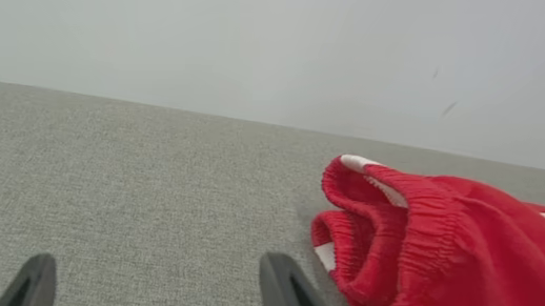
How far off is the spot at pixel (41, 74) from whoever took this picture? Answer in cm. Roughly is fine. 57 cm.
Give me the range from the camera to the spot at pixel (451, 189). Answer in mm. 218 mm.
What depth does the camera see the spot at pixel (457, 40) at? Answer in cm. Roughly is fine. 63 cm.
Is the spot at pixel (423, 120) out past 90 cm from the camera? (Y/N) N.
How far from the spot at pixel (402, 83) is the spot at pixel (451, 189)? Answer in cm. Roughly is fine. 44 cm.
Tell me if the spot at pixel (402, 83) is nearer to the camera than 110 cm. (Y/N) Y.
